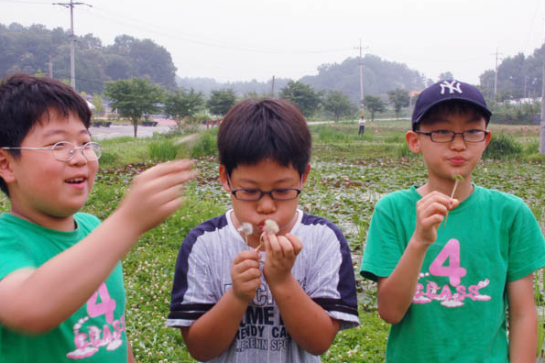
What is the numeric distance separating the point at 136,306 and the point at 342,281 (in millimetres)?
3247

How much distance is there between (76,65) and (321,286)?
225 ft

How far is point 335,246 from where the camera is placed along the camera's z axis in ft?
5.13

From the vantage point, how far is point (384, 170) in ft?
44.1

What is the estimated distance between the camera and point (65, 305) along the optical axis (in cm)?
107

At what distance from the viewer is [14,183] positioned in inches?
56.7

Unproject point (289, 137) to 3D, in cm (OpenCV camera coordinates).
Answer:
(5, -13, 149)

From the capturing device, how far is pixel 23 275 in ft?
3.87

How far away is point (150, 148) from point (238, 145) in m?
12.1

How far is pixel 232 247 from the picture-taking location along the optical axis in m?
1.56

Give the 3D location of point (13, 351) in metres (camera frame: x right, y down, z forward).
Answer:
(-0.68, 0.44, 1.30)

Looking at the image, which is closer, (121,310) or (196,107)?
(121,310)

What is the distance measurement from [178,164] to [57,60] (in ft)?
218

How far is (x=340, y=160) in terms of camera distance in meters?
17.1

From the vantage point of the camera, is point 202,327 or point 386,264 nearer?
point 202,327

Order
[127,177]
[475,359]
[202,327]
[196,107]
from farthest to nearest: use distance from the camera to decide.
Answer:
[196,107], [127,177], [475,359], [202,327]

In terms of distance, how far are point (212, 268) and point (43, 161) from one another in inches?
22.5

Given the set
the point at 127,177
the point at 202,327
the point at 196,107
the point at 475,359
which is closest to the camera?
the point at 202,327

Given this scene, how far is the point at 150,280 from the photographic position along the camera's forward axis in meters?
4.89

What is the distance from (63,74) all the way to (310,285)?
63657mm

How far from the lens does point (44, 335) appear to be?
1.35 meters

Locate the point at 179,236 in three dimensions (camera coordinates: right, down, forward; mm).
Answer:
(-1121, 672, 6085)

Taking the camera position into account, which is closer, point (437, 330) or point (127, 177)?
point (437, 330)
